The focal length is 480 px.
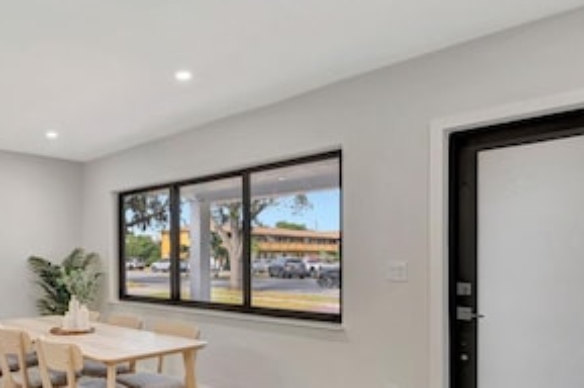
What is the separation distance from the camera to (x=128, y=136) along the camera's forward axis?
4454 mm

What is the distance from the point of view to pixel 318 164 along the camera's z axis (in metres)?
3.75

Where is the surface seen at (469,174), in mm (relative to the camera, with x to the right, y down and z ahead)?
(948, -74, 3086)

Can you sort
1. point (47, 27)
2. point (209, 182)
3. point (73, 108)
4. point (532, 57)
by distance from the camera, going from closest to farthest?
1. point (47, 27)
2. point (532, 57)
3. point (73, 108)
4. point (209, 182)

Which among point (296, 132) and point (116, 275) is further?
point (116, 275)

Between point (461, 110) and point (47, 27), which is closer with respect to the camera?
point (47, 27)

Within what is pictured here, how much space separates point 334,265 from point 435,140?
41.6 inches

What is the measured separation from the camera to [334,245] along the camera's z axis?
3568 millimetres

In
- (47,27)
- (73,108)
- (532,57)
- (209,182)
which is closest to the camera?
(47,27)

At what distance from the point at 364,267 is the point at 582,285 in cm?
109

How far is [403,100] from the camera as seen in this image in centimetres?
323

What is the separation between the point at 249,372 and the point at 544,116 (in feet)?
8.35

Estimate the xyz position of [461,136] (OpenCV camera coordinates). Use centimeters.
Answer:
(91, -29, 313)

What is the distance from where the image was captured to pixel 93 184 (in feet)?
17.2

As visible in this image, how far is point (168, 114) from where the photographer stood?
3909 millimetres

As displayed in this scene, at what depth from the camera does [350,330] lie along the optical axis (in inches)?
128

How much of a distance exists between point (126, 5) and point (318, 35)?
3.40ft

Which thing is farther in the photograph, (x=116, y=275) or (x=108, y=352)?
(x=116, y=275)

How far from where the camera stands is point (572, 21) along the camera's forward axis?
2.78 m

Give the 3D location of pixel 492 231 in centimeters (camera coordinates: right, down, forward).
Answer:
(105, 24, 299)

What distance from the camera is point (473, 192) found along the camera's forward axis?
307cm

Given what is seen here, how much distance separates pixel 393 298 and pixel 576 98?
134 cm

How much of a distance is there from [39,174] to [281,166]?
292cm
